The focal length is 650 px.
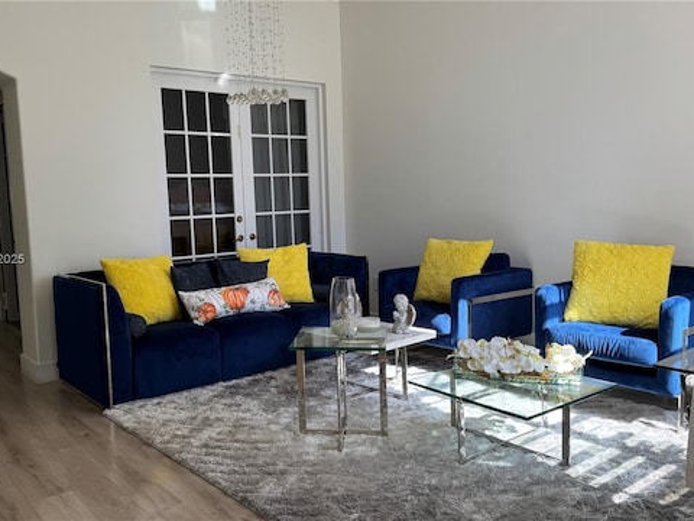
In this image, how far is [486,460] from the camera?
2963 mm

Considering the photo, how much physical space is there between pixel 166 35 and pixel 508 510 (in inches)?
163

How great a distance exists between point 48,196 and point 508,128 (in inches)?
132

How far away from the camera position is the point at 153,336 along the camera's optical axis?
3.90m

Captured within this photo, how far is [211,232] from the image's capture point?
5522 millimetres

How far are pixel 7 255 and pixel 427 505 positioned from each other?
214 inches

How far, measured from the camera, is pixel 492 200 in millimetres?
5067

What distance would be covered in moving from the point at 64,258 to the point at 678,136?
4.07 metres

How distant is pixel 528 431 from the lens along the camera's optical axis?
10.8ft

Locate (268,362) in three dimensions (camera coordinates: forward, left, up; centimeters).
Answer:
(441, 54, -70)

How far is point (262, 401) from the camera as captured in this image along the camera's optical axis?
3828mm

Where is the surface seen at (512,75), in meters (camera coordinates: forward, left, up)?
(4.84, -1.21, 1.36)

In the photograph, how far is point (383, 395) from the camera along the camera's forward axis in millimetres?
3257

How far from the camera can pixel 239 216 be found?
5.70 meters

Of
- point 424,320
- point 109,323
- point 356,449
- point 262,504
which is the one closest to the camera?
point 262,504

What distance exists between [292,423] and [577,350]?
1.61 metres

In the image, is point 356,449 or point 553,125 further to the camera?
point 553,125

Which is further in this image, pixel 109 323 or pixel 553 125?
pixel 553 125

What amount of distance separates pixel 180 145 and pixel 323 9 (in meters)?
1.97

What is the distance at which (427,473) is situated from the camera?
2830mm

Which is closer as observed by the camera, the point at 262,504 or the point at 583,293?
the point at 262,504

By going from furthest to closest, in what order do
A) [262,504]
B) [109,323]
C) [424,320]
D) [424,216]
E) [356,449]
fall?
[424,216] > [424,320] > [109,323] > [356,449] > [262,504]

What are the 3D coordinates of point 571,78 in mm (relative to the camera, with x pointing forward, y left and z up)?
(4512, -1525, 1236)
